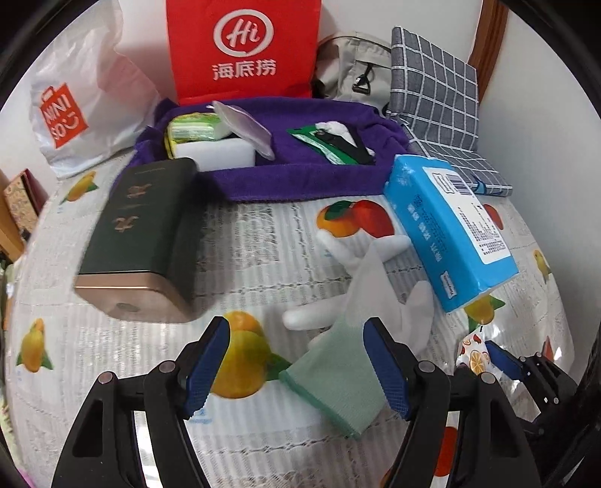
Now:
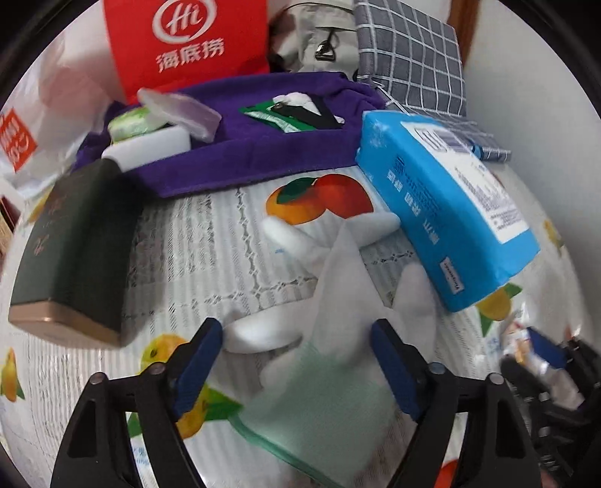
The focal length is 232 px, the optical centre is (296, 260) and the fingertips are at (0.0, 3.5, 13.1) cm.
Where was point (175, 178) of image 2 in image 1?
[244, 186]
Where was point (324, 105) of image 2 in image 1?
[358, 136]
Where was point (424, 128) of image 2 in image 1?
[439, 172]
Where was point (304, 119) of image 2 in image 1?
[343, 149]
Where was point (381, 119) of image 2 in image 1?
[408, 164]
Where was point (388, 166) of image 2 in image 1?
[409, 201]
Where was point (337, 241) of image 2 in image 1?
[367, 254]
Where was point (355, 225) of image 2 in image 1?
[381, 244]
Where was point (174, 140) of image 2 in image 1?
[242, 153]
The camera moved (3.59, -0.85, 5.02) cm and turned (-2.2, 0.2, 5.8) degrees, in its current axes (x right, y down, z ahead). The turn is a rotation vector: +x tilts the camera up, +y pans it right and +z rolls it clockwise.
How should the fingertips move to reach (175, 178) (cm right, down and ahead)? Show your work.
Same point in image 1: (244, 186)
Lens distortion: too large to triangulate
Estimated depth ≈ 15.0 cm
Right of the camera ≈ -9.2 cm
Down from the camera ≈ -6.2 cm
Offset = (right, down, depth) - fingertips = (-9.2, -6.2, 15.0) - (0.0, 3.5, 13.1) = (-9.2, -9.7, 1.9) cm
If I closed now, would that point be between the fingertips? no
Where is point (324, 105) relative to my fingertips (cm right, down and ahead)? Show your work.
Same point in image 1: (358, 136)
Lens distortion: too large to triangulate
Estimated depth ≈ 24.6 cm
Right of the camera ≈ 3.6 cm
Down from the camera ≈ -19.9 cm
Offset = (right, down, depth) - fingertips = (3.6, -19.9, 24.6) - (0.0, 3.5, 13.1) = (3.6, -23.4, 11.5) cm
If I closed now, would that point be between the fingertips? no
